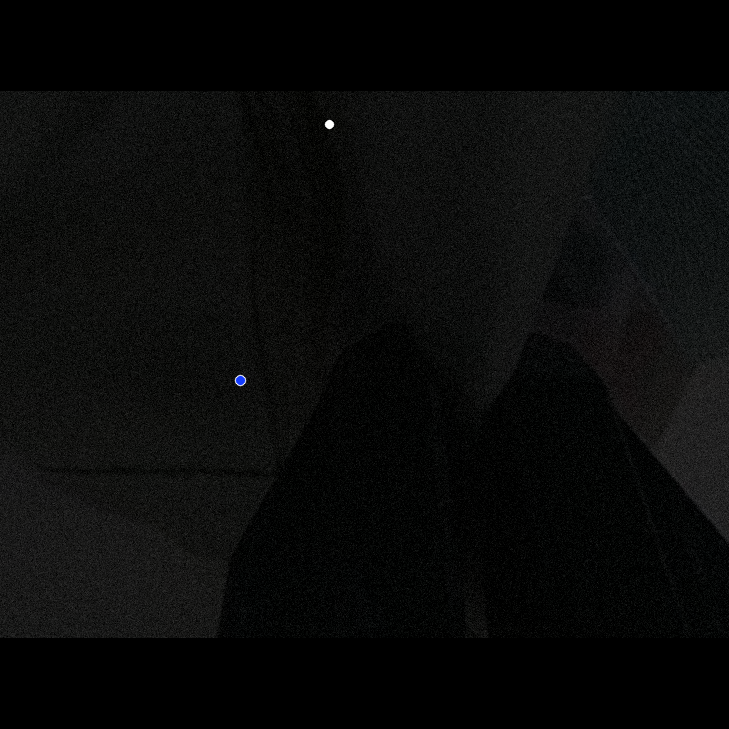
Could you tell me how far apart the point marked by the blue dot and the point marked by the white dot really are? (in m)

0.037

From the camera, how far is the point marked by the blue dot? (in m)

0.111

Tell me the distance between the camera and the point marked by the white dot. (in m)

0.084

